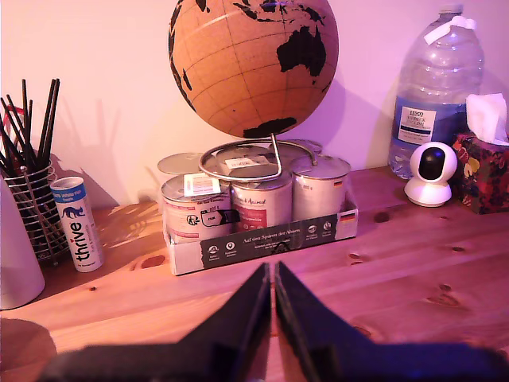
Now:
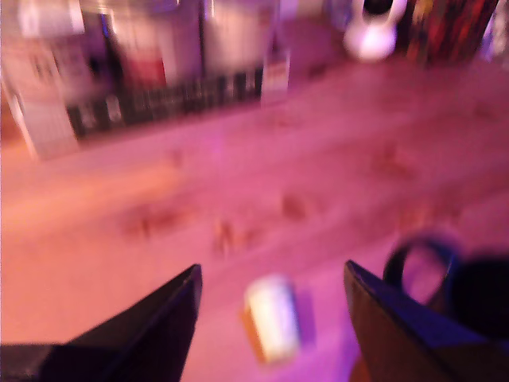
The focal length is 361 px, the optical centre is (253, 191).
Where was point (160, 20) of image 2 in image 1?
[266, 185]
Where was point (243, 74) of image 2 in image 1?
[322, 217]
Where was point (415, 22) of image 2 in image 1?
[466, 176]
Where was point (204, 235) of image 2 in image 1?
hidden
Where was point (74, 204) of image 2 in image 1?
[199, 311]
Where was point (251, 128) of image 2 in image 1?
[328, 259]
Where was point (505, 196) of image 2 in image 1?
out of view
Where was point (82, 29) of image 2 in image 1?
[217, 192]
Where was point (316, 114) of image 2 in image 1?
[381, 250]
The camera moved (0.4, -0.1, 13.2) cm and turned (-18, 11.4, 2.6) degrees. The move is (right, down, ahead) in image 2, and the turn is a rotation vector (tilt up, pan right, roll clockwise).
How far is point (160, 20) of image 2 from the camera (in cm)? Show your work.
Match in image 1: (266, 185)
Lens distortion: small
Without the rotation = (266, 185) rotated by (18, -11.4, -2.6) degrees = (189, 67)
Shift in y = 67 − 20 = 47 px
Pixels from centre = 67 − 191 = -124 px
Depth = (focal length × move down − pixels from centre × move ahead) / shift = (361 × (-0.1) − (-124) × 13.2) / 47 = (-36.1 − (-1636.8)) / 47 = 1600.7 / 47 = 34.1 cm
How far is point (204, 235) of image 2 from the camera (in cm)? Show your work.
Match in image 1: hidden, so can't triangulate
Estimated depth ≈ 30.5 cm
